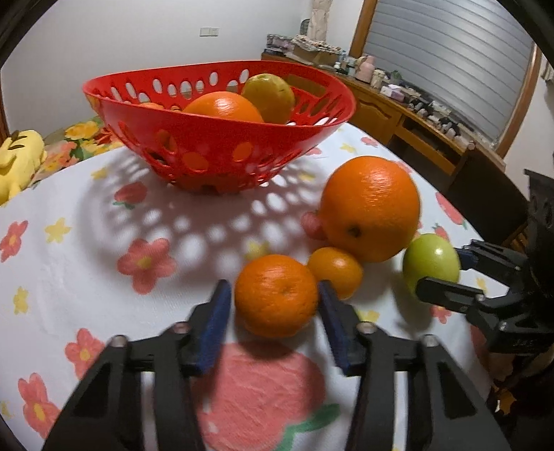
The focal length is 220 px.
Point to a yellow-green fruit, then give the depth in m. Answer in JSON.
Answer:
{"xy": [268, 95], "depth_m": 0.186}

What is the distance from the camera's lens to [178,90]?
0.22m

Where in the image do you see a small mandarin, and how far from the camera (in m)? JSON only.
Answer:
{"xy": [336, 272], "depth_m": 0.124}

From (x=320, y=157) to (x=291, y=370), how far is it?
245mm

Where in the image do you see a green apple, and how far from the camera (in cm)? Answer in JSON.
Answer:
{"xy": [430, 264], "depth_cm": 12.7}

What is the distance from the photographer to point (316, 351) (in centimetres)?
11.7

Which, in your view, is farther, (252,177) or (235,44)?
(235,44)

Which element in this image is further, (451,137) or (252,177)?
(451,137)

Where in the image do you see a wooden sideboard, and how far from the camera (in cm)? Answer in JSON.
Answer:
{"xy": [373, 114], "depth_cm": 120.0}

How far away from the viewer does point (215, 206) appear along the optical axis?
180mm

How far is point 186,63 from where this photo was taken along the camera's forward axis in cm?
142.9

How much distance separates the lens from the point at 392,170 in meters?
0.13

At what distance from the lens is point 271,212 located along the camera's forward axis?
19.0 cm

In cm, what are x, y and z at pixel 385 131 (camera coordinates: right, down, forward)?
(68.5, -59.4, 118.9)

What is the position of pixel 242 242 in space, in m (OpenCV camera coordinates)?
(-0.025, 0.013, 0.162)

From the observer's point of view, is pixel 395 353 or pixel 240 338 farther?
pixel 240 338

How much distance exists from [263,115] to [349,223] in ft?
0.47

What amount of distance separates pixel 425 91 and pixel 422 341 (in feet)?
6.18

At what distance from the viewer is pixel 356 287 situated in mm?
127

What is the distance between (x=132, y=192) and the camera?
0.17m

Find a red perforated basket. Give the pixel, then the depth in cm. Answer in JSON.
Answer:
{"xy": [141, 108], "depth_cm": 7.7}

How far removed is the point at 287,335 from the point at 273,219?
10.1cm

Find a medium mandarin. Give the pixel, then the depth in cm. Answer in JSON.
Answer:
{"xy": [275, 295], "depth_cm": 9.8}
